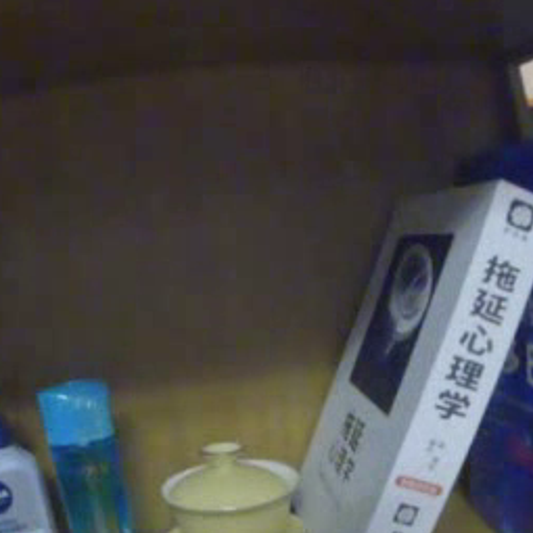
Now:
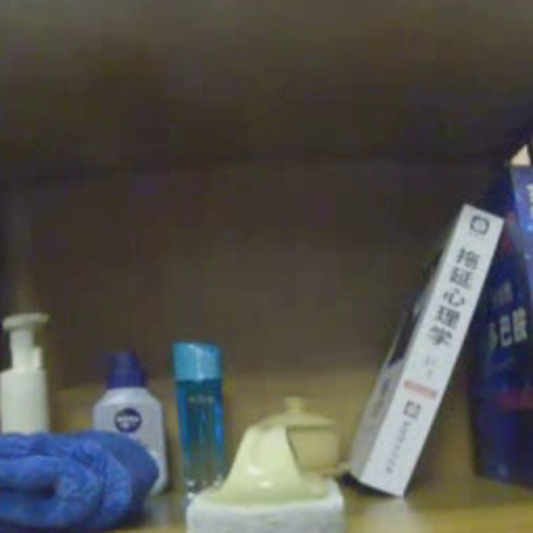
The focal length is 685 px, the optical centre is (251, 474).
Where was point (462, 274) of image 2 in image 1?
[492, 302]
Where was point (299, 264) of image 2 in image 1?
[211, 220]
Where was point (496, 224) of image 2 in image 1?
out of view
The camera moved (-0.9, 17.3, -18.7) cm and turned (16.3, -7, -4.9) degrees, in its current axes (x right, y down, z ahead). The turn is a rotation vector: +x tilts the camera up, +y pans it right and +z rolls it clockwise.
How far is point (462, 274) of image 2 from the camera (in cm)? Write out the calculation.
In image 1: (492, 302)
Lens distortion: too large to triangulate
Depth ~ 47.4 cm
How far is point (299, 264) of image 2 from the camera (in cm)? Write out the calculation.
In image 1: (211, 220)
Lens distortion: too large to triangulate
Depth ~ 64.6 cm
